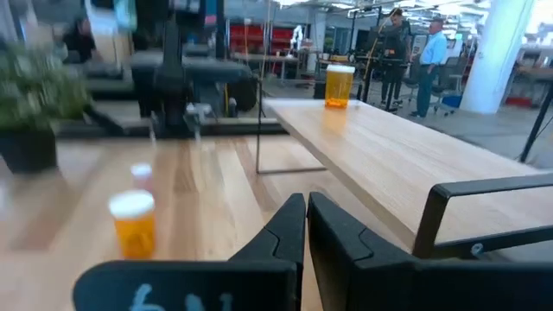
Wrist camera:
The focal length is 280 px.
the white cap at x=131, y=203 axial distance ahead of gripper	0.171 m
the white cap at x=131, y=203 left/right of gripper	left
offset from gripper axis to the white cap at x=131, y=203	left: 0.172 m, down: 0.098 m
